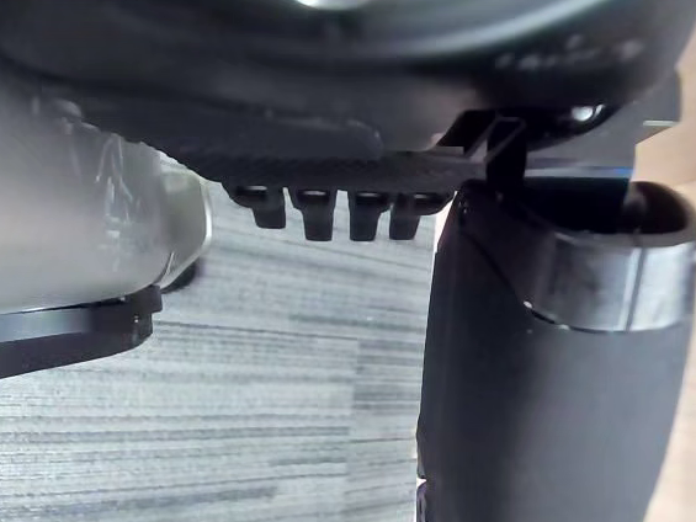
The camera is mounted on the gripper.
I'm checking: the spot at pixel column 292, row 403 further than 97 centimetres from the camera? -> no
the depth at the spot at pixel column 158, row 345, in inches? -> 16.5 inches
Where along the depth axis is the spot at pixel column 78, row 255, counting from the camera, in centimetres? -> 9.1 centimetres
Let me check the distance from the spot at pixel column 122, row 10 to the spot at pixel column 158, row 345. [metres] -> 0.442 metres
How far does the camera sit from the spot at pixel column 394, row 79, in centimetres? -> 4.6 centimetres
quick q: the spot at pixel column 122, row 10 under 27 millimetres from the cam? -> no
